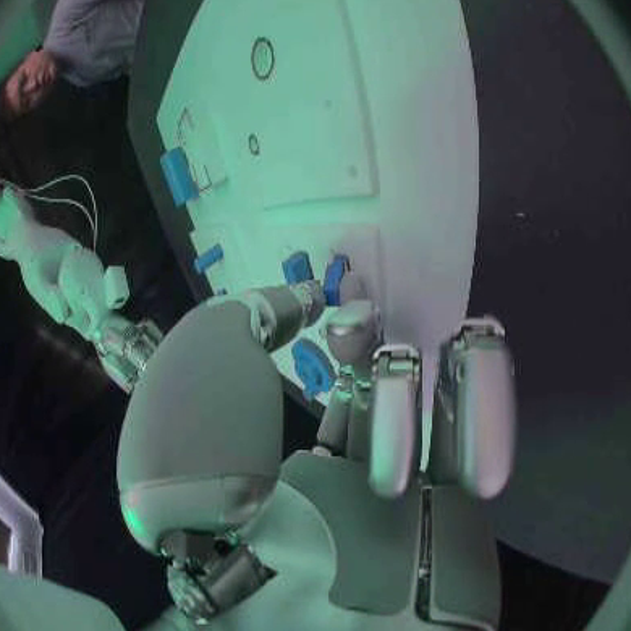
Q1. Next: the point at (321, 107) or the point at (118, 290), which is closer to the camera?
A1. the point at (321, 107)

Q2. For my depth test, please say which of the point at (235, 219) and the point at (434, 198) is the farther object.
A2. the point at (235, 219)

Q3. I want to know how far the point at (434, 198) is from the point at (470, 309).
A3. 5.3cm

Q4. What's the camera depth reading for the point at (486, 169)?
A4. 7.2cm

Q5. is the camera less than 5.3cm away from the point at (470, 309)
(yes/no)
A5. no

